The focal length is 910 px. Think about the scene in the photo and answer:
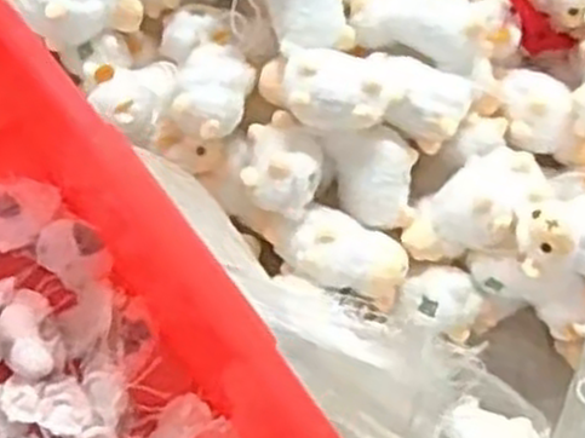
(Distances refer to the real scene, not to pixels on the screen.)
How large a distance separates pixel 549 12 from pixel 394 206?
0.747 ft

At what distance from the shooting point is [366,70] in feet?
2.53

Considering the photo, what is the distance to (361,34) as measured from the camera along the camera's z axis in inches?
32.10

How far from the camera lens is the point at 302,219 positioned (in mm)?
795

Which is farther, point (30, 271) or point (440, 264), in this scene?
point (440, 264)

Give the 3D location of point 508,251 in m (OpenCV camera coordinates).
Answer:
(0.182, 0.027, 0.815)

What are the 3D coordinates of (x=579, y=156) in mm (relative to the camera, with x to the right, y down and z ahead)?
(249, -56, 839)

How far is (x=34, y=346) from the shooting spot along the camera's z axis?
1.197 ft

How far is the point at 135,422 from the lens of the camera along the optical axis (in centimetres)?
37.8

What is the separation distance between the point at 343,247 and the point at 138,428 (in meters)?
0.42

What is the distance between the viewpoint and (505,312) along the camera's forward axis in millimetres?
857

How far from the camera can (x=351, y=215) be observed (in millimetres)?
827

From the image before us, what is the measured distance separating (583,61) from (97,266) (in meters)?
0.61

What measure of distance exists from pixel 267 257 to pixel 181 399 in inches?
17.92

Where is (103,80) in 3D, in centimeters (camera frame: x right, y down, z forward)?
(-16.8, -12.3, 79.3)

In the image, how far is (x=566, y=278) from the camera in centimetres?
79.6

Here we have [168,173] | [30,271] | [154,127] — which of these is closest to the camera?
[30,271]

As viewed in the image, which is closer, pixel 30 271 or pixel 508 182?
pixel 30 271

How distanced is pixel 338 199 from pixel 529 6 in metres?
0.24

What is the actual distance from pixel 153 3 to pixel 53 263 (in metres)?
0.51

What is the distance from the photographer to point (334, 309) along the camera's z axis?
0.63 meters

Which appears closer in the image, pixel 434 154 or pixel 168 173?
pixel 168 173

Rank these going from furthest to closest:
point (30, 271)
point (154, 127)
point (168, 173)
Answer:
point (154, 127) > point (168, 173) > point (30, 271)
